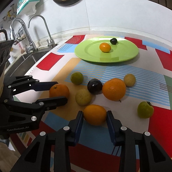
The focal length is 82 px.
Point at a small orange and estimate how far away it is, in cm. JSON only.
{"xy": [95, 114], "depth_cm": 10.4}
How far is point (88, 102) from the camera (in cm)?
13.5
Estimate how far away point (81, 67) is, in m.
0.214
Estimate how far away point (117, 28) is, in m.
0.297
